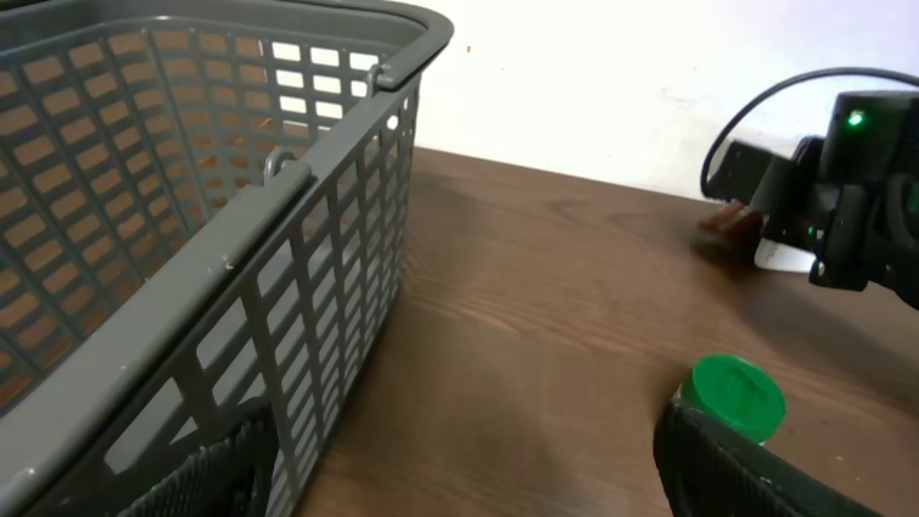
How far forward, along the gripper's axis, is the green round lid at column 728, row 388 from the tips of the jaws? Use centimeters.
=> 19.7 cm
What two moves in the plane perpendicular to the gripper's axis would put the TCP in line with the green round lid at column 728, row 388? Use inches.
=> 7.8 in to the right and 6.5 in down
